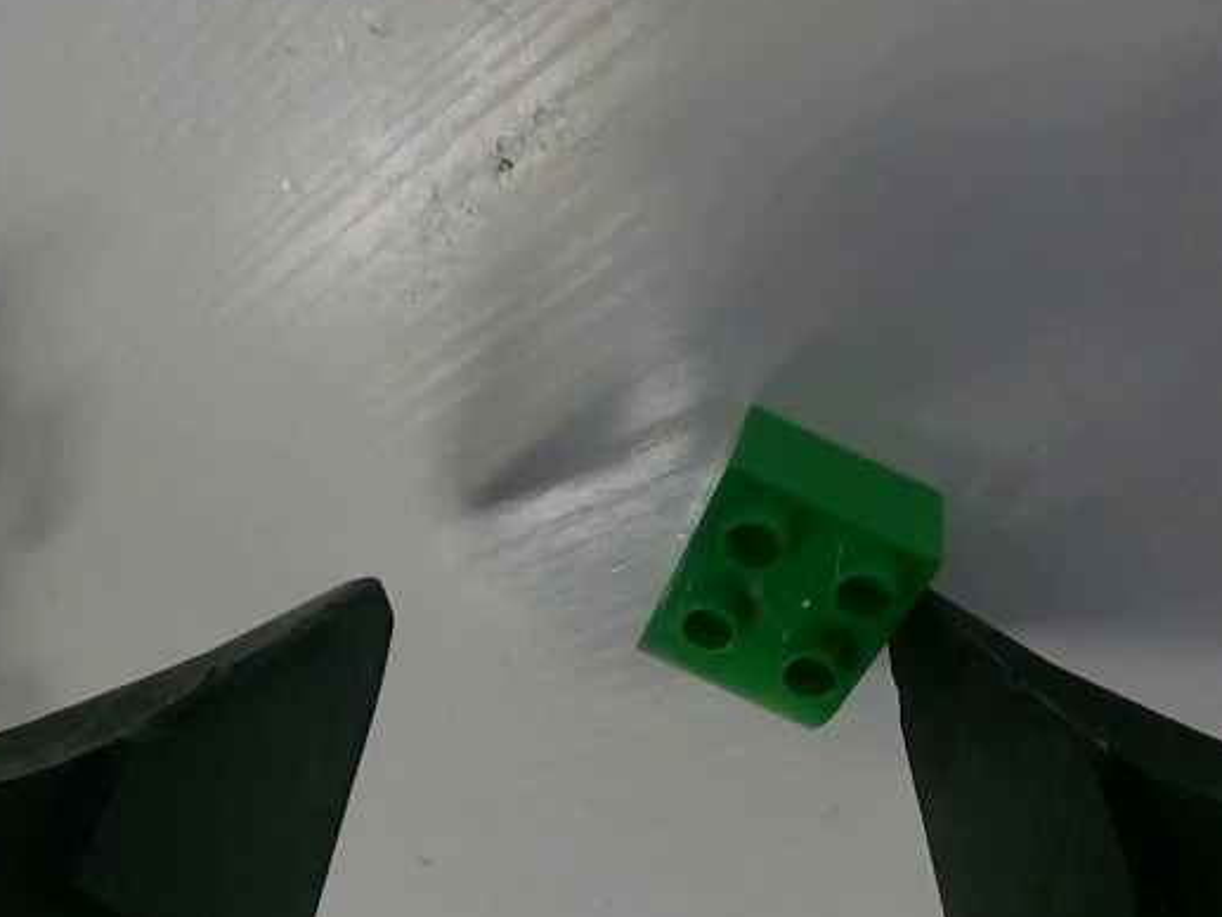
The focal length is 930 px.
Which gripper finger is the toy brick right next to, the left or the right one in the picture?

The right one

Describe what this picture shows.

A green toy brick with four hollow studs sits on a scuffed, light grey surface between two dark gripper fingers.

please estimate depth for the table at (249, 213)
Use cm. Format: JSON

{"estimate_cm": 14.2}

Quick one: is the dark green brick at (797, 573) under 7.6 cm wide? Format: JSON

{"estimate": true}

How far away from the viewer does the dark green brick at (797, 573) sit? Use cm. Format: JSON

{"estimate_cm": 13.2}

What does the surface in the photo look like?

Light grey, shiny and scuffed

